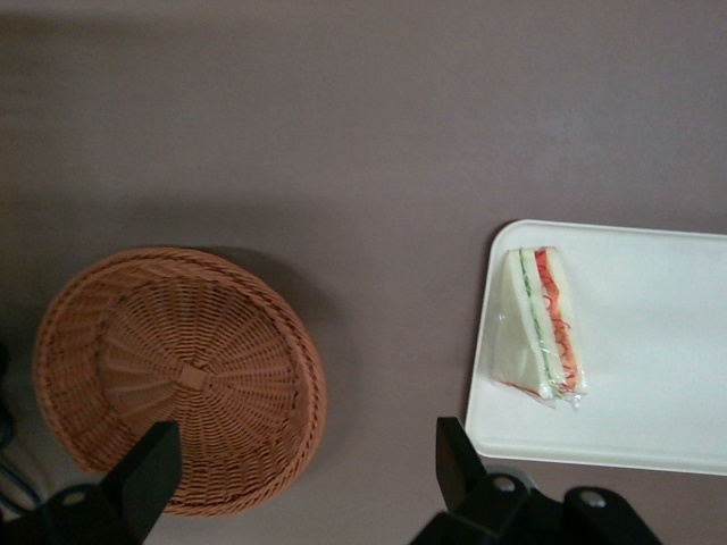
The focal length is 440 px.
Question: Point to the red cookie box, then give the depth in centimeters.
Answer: Not in frame

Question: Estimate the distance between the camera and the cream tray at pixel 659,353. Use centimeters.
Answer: 46.2 centimeters

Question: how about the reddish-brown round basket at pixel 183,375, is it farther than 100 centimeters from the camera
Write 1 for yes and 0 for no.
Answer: 0

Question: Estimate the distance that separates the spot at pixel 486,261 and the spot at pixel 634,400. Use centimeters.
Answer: 22.8 centimeters

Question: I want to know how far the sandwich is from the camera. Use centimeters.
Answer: 40.6 centimeters

